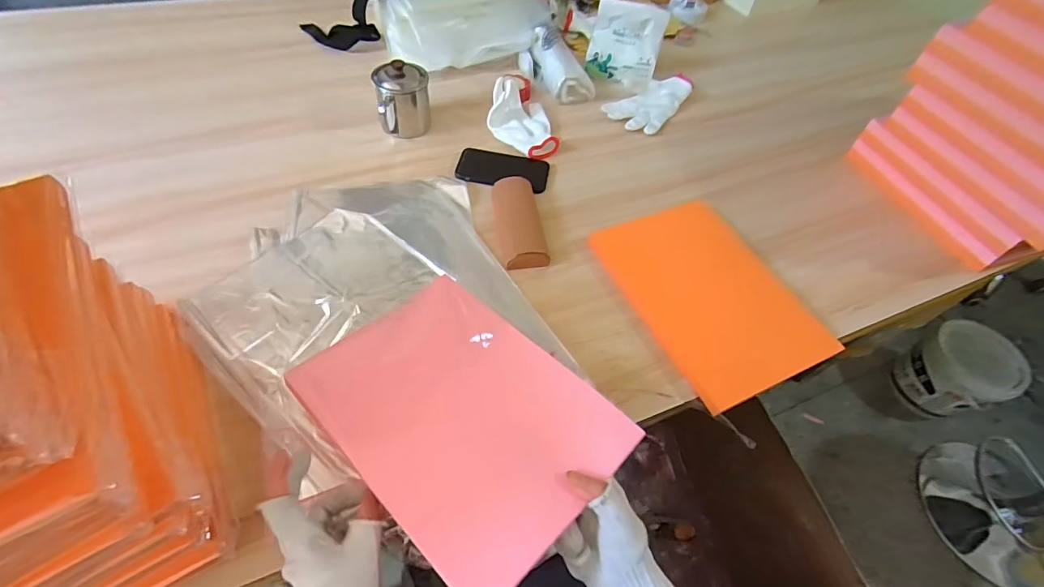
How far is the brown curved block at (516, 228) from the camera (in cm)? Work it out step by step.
Opposite edges: (507, 177), (528, 268)
Actual size ≈ 14.0 cm
Apparent size = √((528 - 507)² + (268 - 177)²) = 93 px
Focal length ≈ 450 px
Depth = focal length · actual size / apparent size = 450 · 14.0 / 93 = 67.7 cm
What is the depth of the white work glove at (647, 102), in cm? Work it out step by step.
Opposite edges: (611, 119), (689, 80)
Actual size ≈ 18.5 cm
Apparent size = √((689 - 611)² + (119 - 80)²) = 87 px
Depth = focal length · actual size / apparent size = 450 · 18.5 / 87 = 95.7 cm
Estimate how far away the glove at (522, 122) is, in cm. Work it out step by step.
Opposite edges: (501, 76), (544, 159)
Actual size ≈ 17.6 cm
Apparent size = √((544 - 501)² + (159 - 76)²) = 93 px
Depth = focal length · actual size / apparent size = 450 · 17.6 / 93 = 85.2 cm
